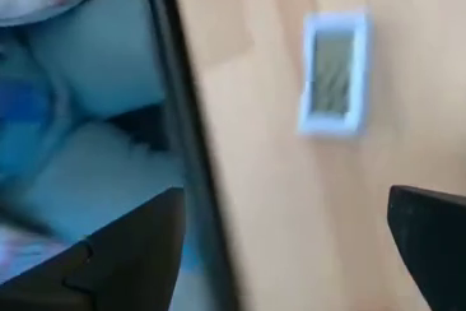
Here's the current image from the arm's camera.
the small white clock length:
0.065 m
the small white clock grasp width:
0.034 m
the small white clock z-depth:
0.221 m
